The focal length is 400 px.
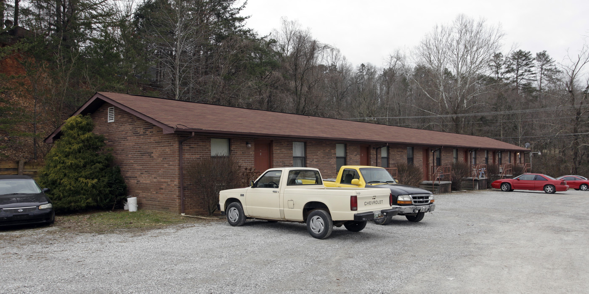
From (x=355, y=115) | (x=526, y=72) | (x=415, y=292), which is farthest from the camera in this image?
(x=526, y=72)

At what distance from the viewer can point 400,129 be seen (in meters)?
30.6

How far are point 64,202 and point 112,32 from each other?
57.1ft

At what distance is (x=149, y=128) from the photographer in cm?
1412

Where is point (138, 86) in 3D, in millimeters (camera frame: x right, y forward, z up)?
(-11317, 29312, 4386)

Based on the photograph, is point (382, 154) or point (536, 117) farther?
point (536, 117)

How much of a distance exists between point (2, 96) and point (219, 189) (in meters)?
18.7

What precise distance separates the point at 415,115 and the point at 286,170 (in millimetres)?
46066

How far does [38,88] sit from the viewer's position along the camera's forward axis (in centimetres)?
2109

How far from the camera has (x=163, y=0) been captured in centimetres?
2995

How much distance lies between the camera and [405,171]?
2141 cm

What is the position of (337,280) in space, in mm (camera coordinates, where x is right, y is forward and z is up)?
(646, 6129, -2019)

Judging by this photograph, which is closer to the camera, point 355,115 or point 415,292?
point 415,292

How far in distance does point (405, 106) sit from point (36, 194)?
48.0m

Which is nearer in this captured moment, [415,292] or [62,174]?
[415,292]

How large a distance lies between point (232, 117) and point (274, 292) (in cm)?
1241

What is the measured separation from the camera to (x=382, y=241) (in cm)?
924

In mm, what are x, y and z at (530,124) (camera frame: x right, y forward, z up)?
(31836, 54656, 3067)

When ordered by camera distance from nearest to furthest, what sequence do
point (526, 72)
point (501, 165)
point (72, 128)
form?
point (72, 128) < point (501, 165) < point (526, 72)

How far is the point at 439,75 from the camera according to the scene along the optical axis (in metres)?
46.5

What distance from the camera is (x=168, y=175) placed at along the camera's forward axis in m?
13.4

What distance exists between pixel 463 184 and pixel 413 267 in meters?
22.7

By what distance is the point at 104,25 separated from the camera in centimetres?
2620
